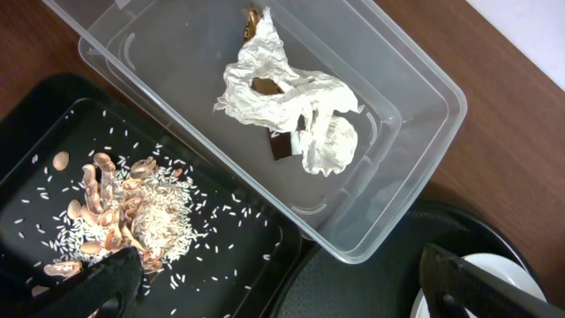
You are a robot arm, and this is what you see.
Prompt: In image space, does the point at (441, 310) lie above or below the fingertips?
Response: below

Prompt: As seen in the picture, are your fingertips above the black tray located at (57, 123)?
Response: no

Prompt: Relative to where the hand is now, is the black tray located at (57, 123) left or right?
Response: left

